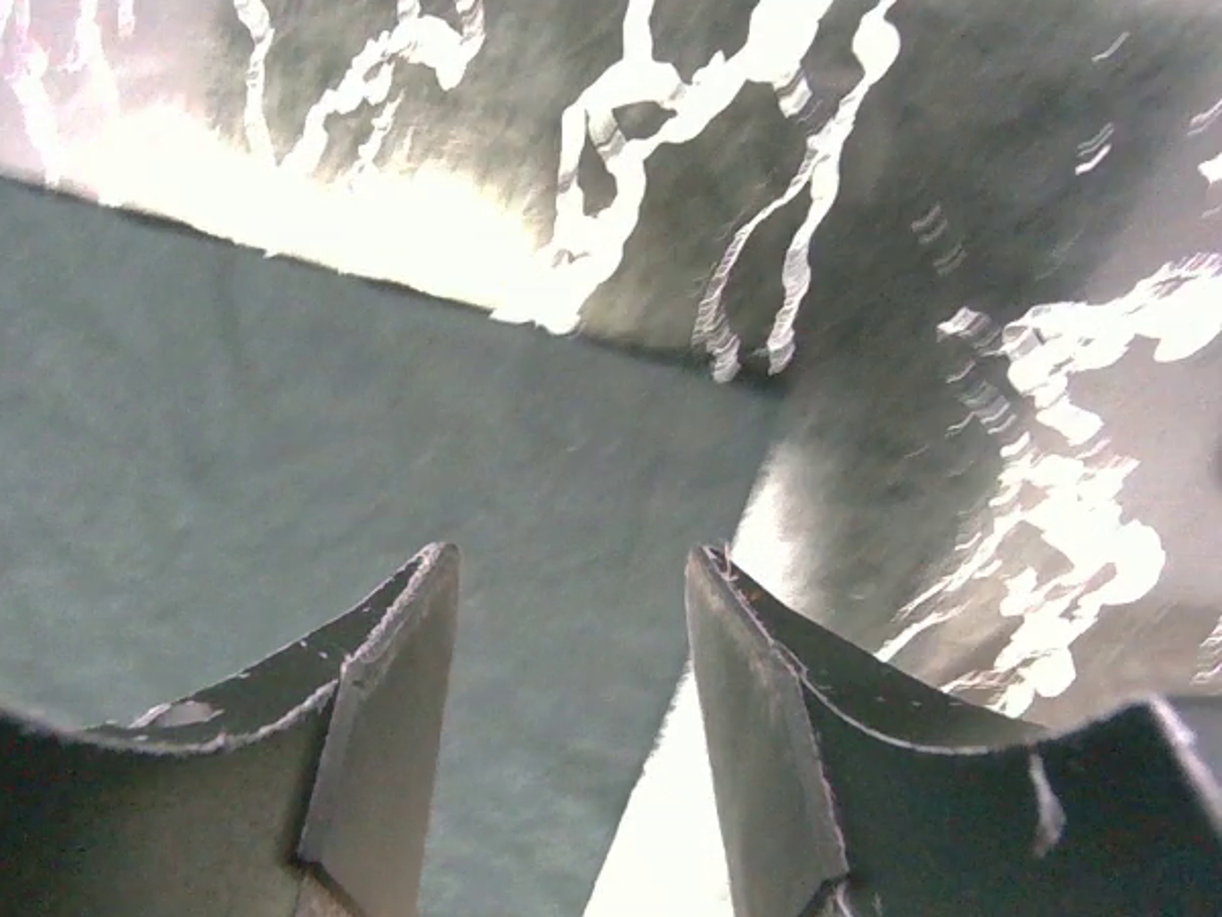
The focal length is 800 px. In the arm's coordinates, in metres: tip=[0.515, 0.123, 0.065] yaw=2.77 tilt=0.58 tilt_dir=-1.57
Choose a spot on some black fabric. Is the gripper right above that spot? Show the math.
Black fabric: at (188, 443)
Spot straight below the gripper: (621, 464)
Offset right in the image ≈ -0.125 m
Offset up in the image ≈ -0.004 m
Image right, in the arm's axes = (cos(yaw), sin(yaw)) = (cos(2.77), sin(2.77)) = (-0.932, 0.363)
Image up, in the arm's axes = (-sin(yaw), cos(yaw)) = (-0.363, -0.932)
Move = offset right × image right + offset up × image up = -0.125 × (-0.932, 0.363) + (-0.004) × (-0.363, -0.932) = (0.118, -0.042) m
New position = tip + move = (0.515, 0.123) + (0.118, -0.042) = (0.633, 0.081) m
Length of the move = √(0.118² + (-0.042)²) = 0.125 m
Lined up (within 0.02 m)? 0.125 ≥ 0.02, so no
